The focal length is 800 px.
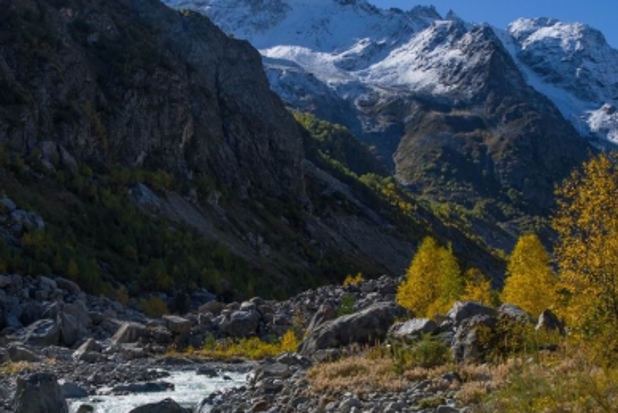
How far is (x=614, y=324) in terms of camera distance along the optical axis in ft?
64.2

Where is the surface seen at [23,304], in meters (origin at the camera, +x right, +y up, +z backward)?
(-25.45, -8.70, -70.22)

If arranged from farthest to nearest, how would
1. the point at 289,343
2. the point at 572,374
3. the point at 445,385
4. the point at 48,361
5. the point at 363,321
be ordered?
the point at 289,343 → the point at 48,361 → the point at 363,321 → the point at 445,385 → the point at 572,374

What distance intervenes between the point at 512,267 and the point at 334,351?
2536 cm

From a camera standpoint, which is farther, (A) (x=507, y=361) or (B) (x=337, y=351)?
(B) (x=337, y=351)

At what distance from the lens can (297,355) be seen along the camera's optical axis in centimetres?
4171

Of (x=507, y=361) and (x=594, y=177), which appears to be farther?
(x=594, y=177)

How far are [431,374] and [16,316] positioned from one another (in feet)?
170

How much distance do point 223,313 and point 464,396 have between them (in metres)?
60.9

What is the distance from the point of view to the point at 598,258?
25.7 meters

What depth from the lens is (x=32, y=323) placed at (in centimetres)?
6594

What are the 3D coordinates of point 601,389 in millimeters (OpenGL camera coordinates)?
(5091, -3206, -14224)

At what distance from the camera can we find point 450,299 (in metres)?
59.5

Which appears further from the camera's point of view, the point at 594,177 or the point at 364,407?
the point at 594,177

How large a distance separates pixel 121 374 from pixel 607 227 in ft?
92.3

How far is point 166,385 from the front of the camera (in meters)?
40.8

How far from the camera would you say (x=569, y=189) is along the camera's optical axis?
27877 mm

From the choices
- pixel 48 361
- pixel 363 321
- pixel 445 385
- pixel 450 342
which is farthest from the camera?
pixel 48 361

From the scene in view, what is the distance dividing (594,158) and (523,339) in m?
7.85

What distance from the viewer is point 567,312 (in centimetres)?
2778

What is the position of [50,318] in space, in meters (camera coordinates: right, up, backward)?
(-21.66, -9.37, -66.07)

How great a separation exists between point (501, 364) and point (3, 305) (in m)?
56.2

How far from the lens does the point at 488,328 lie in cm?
2449
